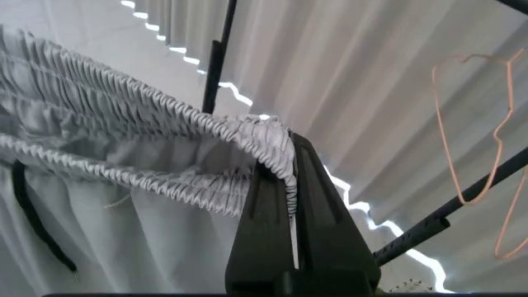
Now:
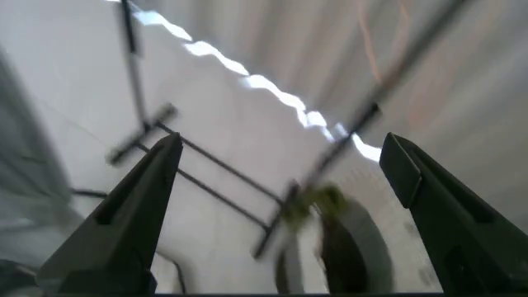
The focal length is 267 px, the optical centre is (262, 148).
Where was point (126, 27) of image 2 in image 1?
[208, 94]
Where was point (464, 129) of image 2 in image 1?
out of view
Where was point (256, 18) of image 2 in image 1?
[319, 101]
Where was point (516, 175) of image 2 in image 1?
out of view
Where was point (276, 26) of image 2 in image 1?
[336, 111]
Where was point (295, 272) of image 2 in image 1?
out of view
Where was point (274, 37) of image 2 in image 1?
[332, 120]
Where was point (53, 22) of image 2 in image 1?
[144, 75]
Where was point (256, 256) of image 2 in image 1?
out of view
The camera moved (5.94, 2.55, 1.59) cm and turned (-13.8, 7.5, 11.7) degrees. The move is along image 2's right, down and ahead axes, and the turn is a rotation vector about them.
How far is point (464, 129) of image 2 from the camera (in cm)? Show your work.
Same point in image 1: out of view, so can't triangulate
Estimated depth ≈ 117.5 cm
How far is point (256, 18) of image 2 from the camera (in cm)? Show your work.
Same point in image 1: (319, 101)
Lens distortion: small
Corrected for the turn = (319, 101) rotated by (13.8, -7.5, -11.7) degrees = (268, 24)
Parallax in x = 268 - 256 = 12 px
Pixels from centre = 268 - 262 = 6 px
Depth = (focal length * move right - pixels from centre * move ahead) / parallax = (267 * 5.94 - 6 * 1.59) / 12 = (1585.98 - 9.54) / 12 = 1576.44 / 12 = 131.4 cm
